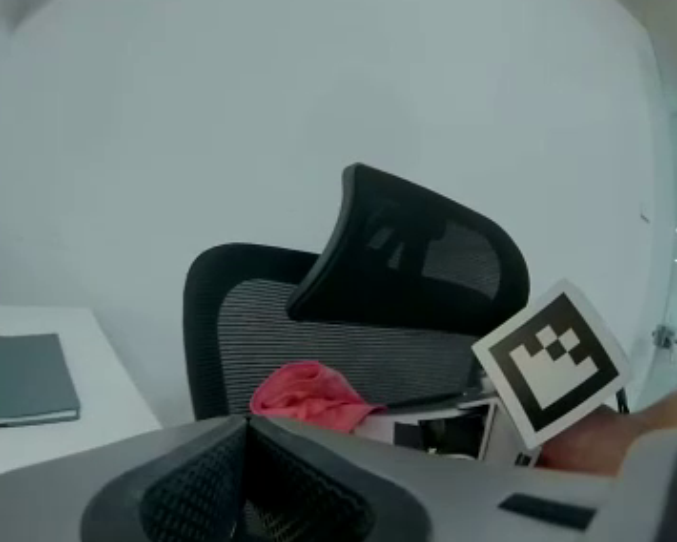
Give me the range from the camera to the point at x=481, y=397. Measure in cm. 16.1 cm from the camera.
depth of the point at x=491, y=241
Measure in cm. The camera is 40.7 cm from the point at x=491, y=241.
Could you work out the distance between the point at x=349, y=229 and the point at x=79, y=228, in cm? Around 67.5 cm, point to point.
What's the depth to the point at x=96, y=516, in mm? It's about 33 mm away.
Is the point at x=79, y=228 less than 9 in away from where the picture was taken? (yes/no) No.
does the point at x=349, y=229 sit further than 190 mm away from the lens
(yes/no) Yes.
